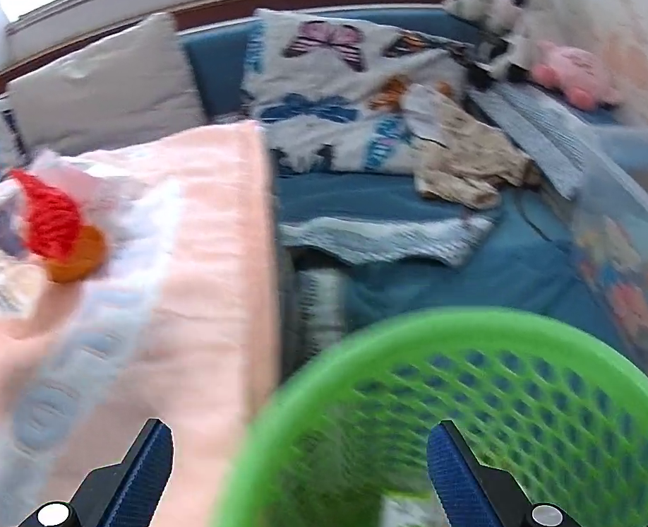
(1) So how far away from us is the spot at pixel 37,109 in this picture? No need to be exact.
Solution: 106 centimeters
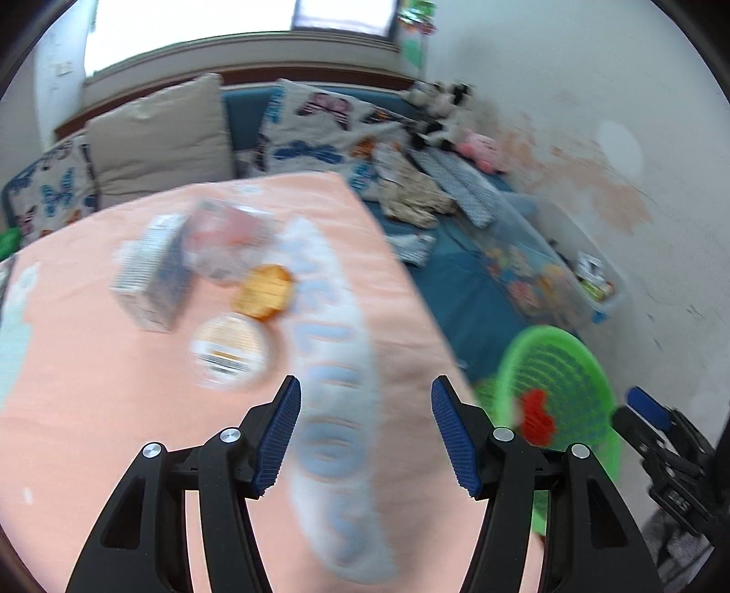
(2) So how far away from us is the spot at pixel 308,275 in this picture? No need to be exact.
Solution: 30 centimeters
